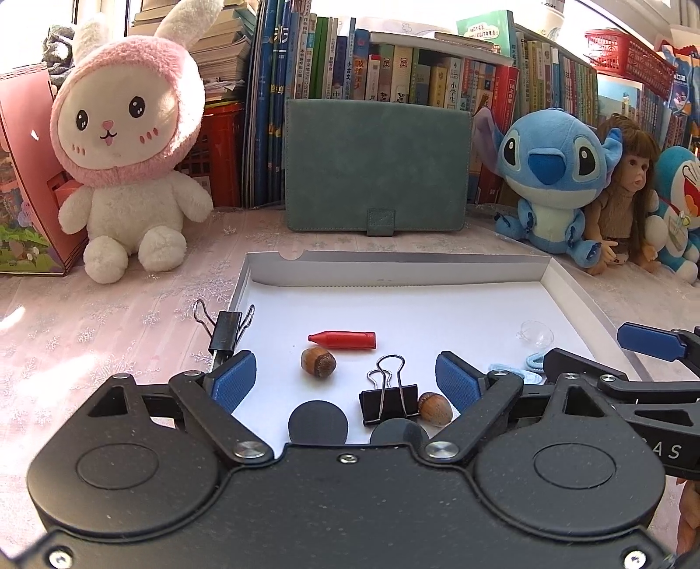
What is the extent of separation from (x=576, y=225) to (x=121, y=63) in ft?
1.683

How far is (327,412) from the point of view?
171 millimetres

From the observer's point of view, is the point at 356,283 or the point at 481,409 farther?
the point at 356,283

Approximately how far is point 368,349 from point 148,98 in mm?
269

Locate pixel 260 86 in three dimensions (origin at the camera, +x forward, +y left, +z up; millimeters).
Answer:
(331, 104, 225)

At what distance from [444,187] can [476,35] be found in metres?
0.323

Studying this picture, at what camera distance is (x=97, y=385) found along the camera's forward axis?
16.6 cm

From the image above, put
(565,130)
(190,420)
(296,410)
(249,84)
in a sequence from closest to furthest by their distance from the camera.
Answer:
(190,420)
(296,410)
(565,130)
(249,84)

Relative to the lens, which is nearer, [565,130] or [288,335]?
[288,335]

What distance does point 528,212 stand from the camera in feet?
1.194

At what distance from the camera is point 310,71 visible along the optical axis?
338mm

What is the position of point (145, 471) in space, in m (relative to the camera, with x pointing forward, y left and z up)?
(0.046, 0.039, -0.038)

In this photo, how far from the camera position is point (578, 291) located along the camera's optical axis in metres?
0.252

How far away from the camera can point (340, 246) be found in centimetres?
34.7

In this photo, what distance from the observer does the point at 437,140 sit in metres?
0.339

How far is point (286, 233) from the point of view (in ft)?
1.184

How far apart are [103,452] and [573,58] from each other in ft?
2.242

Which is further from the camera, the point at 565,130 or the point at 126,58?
the point at 565,130

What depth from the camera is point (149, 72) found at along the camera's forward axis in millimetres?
195

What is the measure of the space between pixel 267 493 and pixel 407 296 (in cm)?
23.7

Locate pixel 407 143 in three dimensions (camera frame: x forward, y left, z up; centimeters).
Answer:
(33.7, -6.6, 14.7)

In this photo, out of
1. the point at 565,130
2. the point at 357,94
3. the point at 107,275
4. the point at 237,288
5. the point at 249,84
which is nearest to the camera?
the point at 237,288

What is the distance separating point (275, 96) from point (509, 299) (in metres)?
0.339
